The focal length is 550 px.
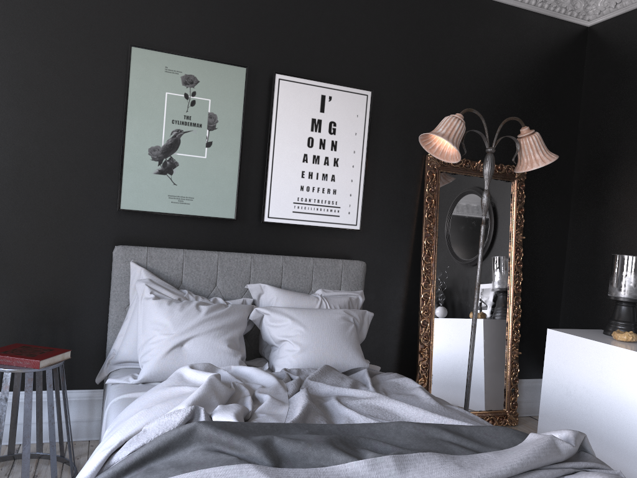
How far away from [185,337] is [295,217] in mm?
1315

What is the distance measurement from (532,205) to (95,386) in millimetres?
3798

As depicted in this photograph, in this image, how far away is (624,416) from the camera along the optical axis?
3635 millimetres

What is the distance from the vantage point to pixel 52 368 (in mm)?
2916

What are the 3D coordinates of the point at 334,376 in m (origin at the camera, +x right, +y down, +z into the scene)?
(0.09, 0.68, 2.99)

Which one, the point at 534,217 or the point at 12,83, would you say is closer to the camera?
the point at 12,83

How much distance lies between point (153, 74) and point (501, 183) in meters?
2.89

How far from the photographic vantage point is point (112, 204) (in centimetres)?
363

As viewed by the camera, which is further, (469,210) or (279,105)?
(469,210)

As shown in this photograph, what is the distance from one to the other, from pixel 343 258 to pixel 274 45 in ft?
5.36

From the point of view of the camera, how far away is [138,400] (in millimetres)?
2453

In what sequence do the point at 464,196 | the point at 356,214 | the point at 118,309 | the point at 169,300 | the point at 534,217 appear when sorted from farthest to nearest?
1. the point at 534,217
2. the point at 464,196
3. the point at 356,214
4. the point at 118,309
5. the point at 169,300

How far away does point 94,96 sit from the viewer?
3.55 meters

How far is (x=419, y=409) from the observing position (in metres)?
2.51

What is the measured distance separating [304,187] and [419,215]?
3.36 feet

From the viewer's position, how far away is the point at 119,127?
11.8ft

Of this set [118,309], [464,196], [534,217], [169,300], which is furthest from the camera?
[534,217]

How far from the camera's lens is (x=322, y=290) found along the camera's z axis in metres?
3.98

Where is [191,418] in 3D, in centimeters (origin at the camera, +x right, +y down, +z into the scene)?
(-50, 66, 216)

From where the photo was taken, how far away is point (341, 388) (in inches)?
108

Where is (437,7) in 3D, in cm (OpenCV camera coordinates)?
(95, -193, 440)

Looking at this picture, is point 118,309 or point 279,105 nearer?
point 118,309

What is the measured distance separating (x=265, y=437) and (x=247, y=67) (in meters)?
2.74
